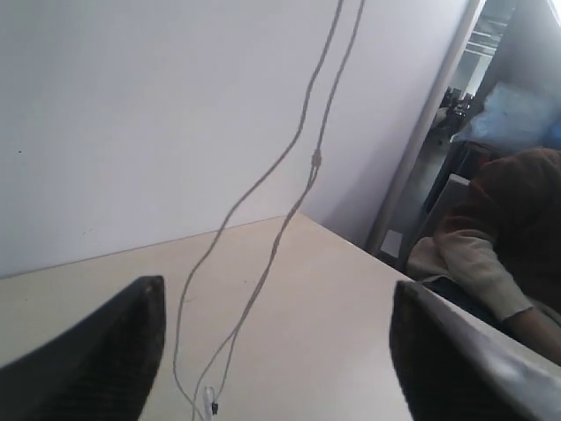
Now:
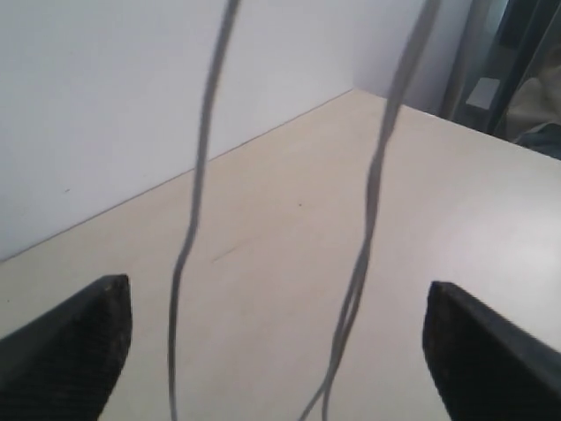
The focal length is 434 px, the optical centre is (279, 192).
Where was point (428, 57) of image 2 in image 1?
[358, 205]
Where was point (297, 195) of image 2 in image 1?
[245, 275]
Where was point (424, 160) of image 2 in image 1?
[340, 273]
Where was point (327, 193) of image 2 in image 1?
[267, 278]
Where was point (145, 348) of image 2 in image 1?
hidden
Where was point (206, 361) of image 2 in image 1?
[165, 363]
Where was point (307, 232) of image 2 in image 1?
[248, 300]
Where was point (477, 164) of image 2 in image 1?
[376, 284]
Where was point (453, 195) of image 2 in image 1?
[354, 300]
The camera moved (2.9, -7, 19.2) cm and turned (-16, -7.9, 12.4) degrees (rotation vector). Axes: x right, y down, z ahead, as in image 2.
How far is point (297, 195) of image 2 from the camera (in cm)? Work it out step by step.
In image 1: (245, 275)
Lens distortion: small
With the camera's turn undone = (245, 275) rotated by (16, 7.9, -12.4) degrees = (310, 152)
Shift in y = 152 − 195 = -43 px
Pixels from centre = 152 − 192 = -40 px
Depth = (focal length × move down − pixels from centre × move ahead) ÷ shift = (434 × (-7) − (-40) × 19.2) ÷ (-43) = (-3038 − (-768)) ÷ (-43) = -2270 ÷ (-43) = 52.8 cm
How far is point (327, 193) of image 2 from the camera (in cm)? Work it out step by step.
In image 1: (267, 278)
Lens distortion: small
With the camera's turn undone = (267, 278) rotated by (16, 7.9, -12.4) degrees = (332, 151)
Shift in y = 151 − 193 = -42 px
Pixels from centre = 151 − 192 = -41 px
Depth = (focal length × move down − pixels from centre × move ahead) ÷ shift = (434 × (-7) − (-41) × 19.2) ÷ (-42) = (-3038 − (-787.2)) ÷ (-42) = -2250.8 ÷ (-42) = 53.6 cm
